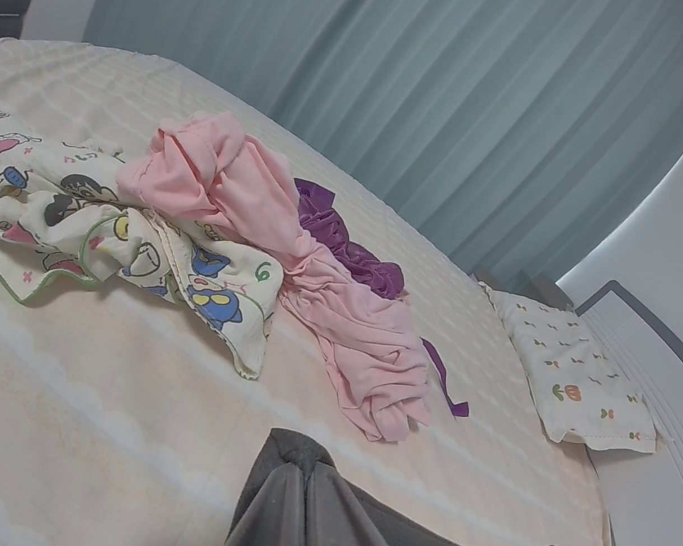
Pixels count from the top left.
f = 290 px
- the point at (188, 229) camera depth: 19.9 centimetres
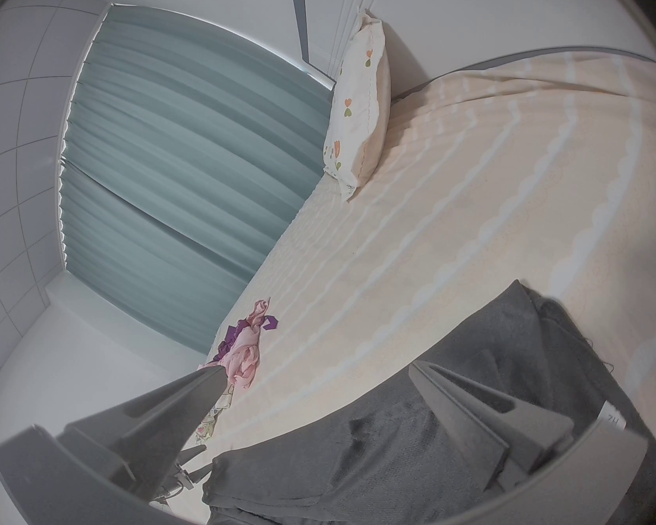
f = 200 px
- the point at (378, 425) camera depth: 13.1 centimetres
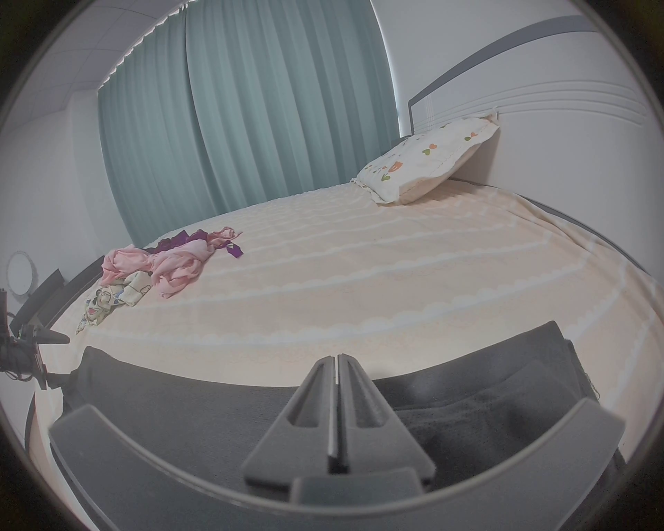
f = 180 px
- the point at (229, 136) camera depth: 112.3 centimetres
